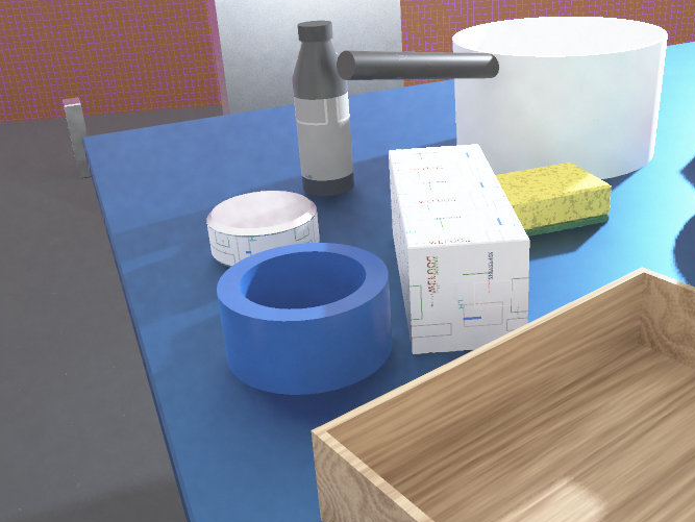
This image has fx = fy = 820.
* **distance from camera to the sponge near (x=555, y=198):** 628 mm.
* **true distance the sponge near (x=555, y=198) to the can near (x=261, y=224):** 227 mm.
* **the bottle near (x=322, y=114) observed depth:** 715 mm.
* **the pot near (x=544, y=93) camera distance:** 704 mm.
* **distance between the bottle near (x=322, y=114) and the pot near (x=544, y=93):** 194 mm.
